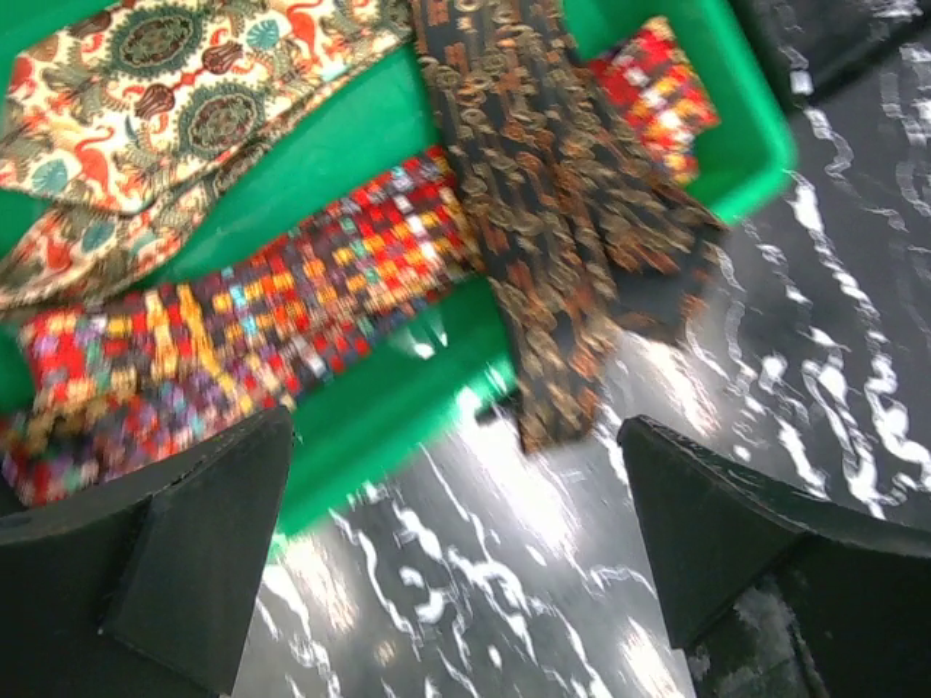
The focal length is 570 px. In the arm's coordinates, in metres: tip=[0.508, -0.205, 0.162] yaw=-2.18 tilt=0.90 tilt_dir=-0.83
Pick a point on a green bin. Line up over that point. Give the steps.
Green bin: pixel (441, 367)
Where the gripper would land: (390, 393)
Offset right in the picture ≈ 0.025 m
Offset up in the picture ≈ 0.013 m
Picture right, in the arm's axes = (cos(yaw), sin(yaw)) = (cos(-2.18), sin(-2.18)) = (-0.572, -0.820)
Picture up, in the arm's axes = (-sin(yaw), cos(yaw)) = (0.820, -0.572)
Move = offset right × picture right + offset up × picture up = 0.025 × (-0.572, -0.820) + 0.013 × (0.820, -0.572) = (-0.004, -0.028) m
Target = tip + move = (0.508, -0.205) + (-0.004, -0.028) = (0.504, -0.233) m
Length of the move = √((-0.004)² + (-0.028)²) = 0.028 m
Lined up before moving (within 0.02 m)? 0.028 ≥ 0.02, so no
